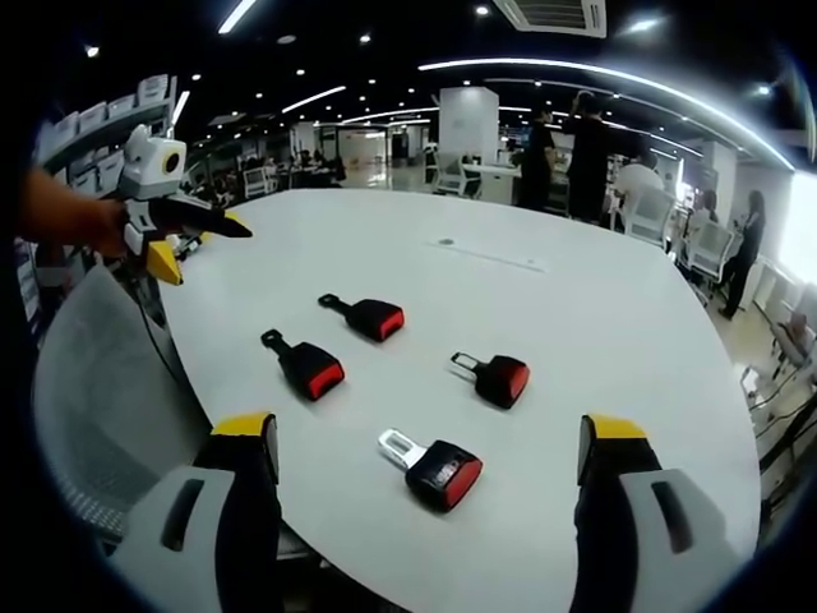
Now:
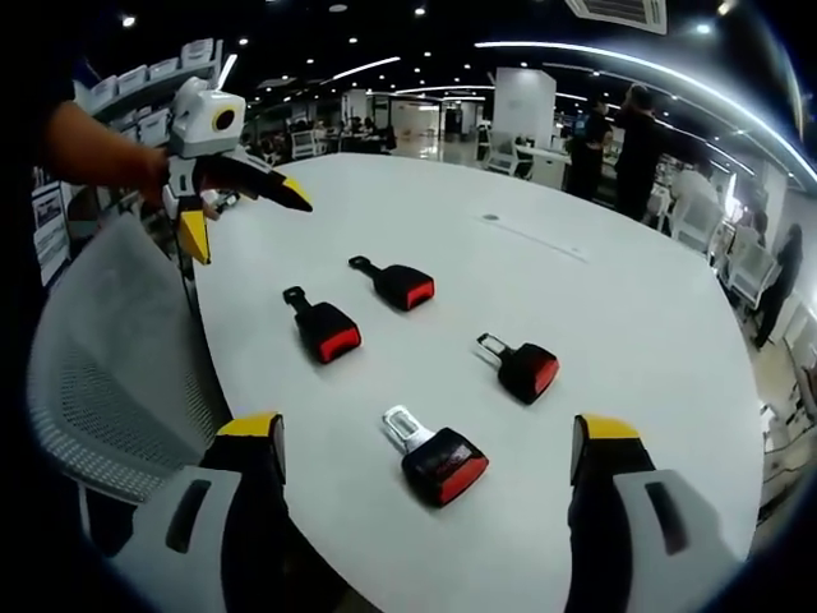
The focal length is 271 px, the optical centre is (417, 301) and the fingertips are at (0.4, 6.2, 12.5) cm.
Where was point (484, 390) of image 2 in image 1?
[464, 402]
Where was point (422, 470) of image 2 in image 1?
[425, 480]
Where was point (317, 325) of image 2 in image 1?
[300, 364]
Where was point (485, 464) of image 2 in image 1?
[480, 466]
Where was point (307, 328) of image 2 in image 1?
[291, 369]
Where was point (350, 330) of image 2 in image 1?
[333, 366]
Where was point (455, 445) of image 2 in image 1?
[449, 453]
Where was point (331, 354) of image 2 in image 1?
[319, 391]
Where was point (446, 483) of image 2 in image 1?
[448, 488]
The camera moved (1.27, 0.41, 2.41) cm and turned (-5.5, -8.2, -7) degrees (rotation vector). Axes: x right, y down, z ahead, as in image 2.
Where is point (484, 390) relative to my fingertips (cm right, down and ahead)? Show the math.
Same point in image 1: (464, 402)
Lens distortion: small
Without the rotation = (464, 402) rotated by (5.5, 8.2, 7) degrees = (492, 383)
Shift in x = 492 - 484 = 8 px, too small to triangulate
Estimated depth ~ 25.1 cm
Right of the camera ~ 6.6 cm
Down from the camera ~ 8.7 cm
From the fingertips = (right, down, depth) - fingertips = (6.6, 8.7, 25.1) - (0.4, 6.2, 12.5) = (6.2, 2.5, 12.6) cm
Between the fingers? no
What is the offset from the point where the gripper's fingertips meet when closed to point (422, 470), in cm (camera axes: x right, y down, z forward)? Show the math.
Same point in image 1: (425, 480)
Lens distortion: too large to triangulate
Estimated depth ~ 16.0 cm
Right of the camera ~ 0.3 cm
Down from the camera ~ 11.6 cm
From the fingertips = (right, down, depth) - fingertips = (0.3, 11.6, 16.0) - (0.4, 6.2, 12.5) = (-0.1, 5.4, 3.5) cm
Between the fingers? no
